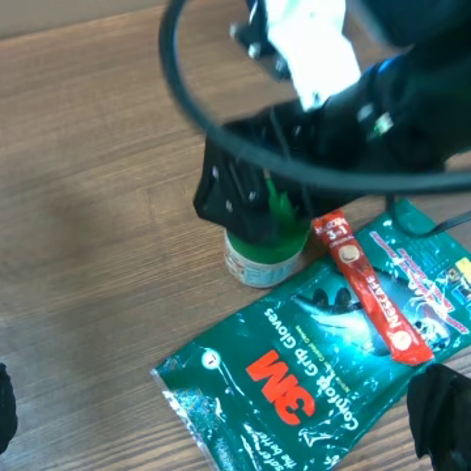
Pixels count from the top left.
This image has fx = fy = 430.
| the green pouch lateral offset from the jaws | 54 mm right |
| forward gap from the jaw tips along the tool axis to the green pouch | 180 mm |
